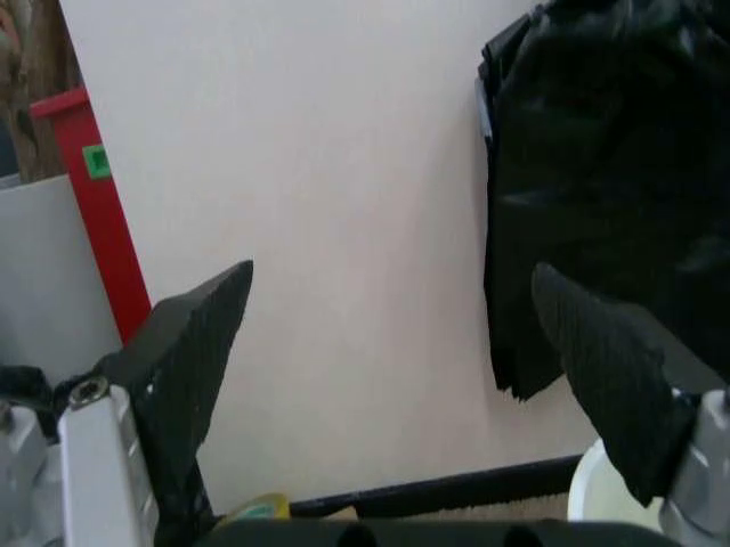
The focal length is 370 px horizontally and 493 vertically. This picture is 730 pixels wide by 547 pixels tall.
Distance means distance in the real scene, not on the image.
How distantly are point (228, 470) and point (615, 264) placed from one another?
605mm

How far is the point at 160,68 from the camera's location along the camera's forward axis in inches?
17.23

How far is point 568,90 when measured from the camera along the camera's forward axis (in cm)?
38.9

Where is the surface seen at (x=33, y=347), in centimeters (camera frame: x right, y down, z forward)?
(-64.3, 10.2, 70.8)

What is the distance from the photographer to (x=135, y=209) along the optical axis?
1.584 feet

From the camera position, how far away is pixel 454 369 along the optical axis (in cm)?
55.4

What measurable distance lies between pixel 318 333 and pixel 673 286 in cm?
45.3

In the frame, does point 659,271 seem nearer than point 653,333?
No

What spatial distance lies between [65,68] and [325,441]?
0.751 meters

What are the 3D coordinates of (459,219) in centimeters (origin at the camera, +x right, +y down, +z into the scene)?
(12.5, -5.7, 49.3)

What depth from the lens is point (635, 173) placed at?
422 mm

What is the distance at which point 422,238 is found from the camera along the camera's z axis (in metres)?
0.499

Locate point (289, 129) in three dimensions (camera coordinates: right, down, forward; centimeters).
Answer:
(-9.4, -13.7, 45.9)

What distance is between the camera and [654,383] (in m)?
0.075

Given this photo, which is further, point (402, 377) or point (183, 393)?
point (402, 377)

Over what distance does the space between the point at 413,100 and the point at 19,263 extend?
0.739 meters

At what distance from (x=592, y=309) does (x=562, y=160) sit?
368 mm

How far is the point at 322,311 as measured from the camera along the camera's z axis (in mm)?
526

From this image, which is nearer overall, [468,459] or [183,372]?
[183,372]

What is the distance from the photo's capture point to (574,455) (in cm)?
60.3

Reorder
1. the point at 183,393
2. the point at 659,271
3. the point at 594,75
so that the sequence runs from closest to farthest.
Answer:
the point at 183,393 → the point at 594,75 → the point at 659,271

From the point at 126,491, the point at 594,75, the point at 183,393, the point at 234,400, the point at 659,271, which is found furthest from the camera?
the point at 234,400

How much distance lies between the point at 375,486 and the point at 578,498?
1.196 ft
